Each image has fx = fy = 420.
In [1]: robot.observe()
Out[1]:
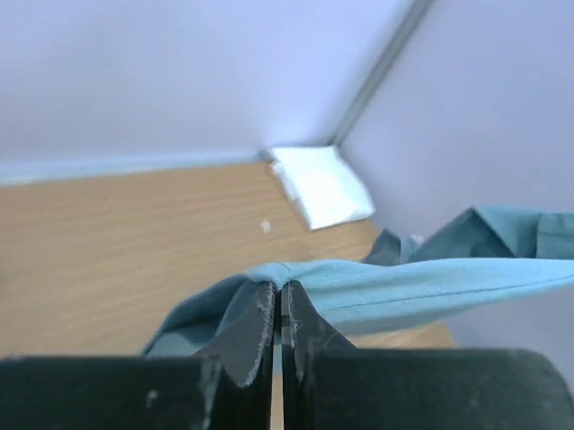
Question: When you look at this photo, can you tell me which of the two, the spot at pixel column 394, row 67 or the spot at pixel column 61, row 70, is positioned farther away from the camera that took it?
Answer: The spot at pixel column 394, row 67

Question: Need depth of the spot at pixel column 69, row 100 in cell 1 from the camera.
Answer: 72.2 centimeters

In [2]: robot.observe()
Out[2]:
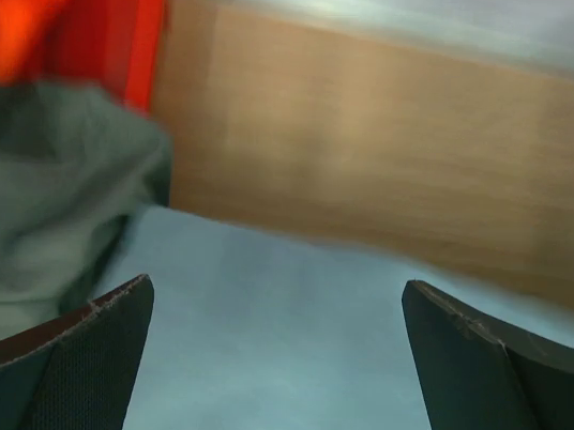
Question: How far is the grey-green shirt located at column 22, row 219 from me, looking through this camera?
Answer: 21.3 centimeters

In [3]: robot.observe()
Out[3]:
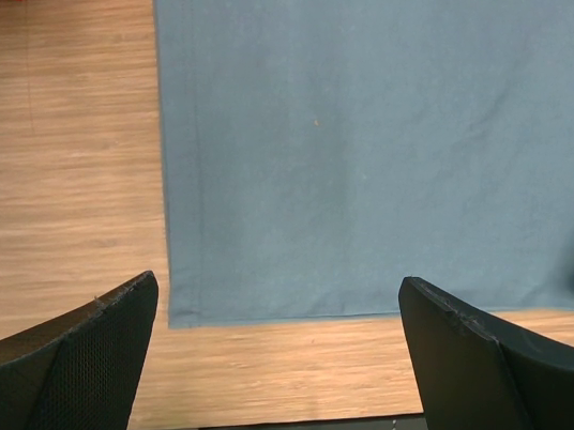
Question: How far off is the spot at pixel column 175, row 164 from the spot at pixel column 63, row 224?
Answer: 9.2 centimeters

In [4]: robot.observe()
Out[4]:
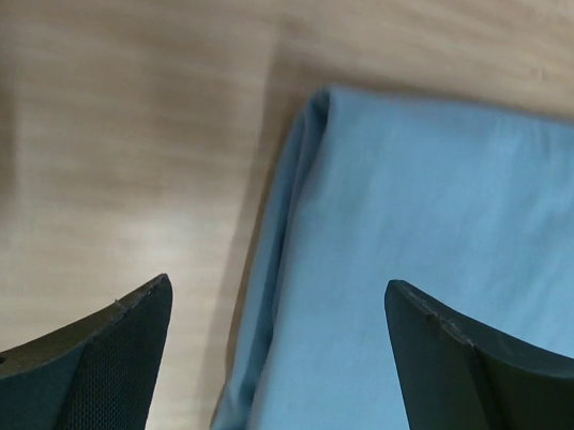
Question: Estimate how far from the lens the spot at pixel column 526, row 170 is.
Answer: 20.4 centimeters

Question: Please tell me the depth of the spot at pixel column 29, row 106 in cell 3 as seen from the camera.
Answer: 28.7 centimeters

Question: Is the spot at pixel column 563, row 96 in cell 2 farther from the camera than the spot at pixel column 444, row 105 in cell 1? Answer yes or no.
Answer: No

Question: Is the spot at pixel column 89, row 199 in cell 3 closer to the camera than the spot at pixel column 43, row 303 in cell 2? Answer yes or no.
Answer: No

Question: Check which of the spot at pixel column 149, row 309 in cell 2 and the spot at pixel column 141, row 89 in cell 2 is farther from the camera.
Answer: The spot at pixel column 141, row 89 in cell 2

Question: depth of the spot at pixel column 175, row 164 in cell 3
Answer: 29.3 centimeters

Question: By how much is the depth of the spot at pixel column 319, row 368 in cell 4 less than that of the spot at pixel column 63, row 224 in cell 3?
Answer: 10.2 centimeters

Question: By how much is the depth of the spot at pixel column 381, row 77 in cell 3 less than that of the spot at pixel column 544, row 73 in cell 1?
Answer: 47.9 centimeters

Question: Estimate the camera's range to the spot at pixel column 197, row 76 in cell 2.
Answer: 34.7 centimeters

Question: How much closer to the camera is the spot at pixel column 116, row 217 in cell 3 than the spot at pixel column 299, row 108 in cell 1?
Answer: 72.0 centimeters

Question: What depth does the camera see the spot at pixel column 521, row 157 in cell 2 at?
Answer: 37.4 centimeters

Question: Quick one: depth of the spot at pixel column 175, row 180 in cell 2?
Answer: 34.7 centimeters

